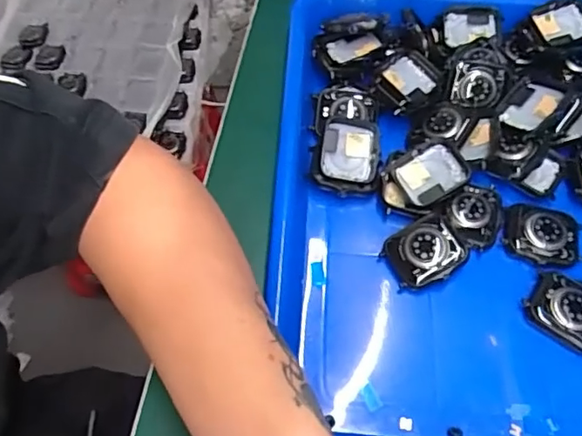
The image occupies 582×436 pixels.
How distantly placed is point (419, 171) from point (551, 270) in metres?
0.10

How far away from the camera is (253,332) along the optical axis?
0.25 meters

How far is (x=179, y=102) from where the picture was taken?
0.75 meters

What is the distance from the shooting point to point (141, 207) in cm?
29.1

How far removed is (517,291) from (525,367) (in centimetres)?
4.4

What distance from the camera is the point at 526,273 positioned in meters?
0.33

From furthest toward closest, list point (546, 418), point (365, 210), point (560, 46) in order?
point (560, 46) → point (365, 210) → point (546, 418)

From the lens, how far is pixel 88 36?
0.79m

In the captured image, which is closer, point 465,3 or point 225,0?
point 465,3

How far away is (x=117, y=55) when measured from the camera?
782 mm

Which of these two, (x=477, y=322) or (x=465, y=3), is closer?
(x=477, y=322)

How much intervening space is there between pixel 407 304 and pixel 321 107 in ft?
0.47

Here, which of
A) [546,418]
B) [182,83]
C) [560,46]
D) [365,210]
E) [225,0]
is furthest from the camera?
[225,0]

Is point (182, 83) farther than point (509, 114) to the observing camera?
Yes

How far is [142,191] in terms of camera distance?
30.0 cm

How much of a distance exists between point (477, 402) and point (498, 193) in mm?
128

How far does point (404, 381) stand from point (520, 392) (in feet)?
0.21

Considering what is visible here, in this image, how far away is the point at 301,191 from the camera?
13.81 inches

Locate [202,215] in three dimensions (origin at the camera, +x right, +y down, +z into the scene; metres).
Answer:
(-0.048, -0.001, 0.296)

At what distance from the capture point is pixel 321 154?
13.86 inches

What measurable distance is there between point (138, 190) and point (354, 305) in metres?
0.14

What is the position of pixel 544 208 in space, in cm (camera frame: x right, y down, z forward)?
(15.9, -0.6, 34.6)

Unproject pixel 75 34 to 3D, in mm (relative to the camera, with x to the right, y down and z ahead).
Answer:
(-313, -267, 785)
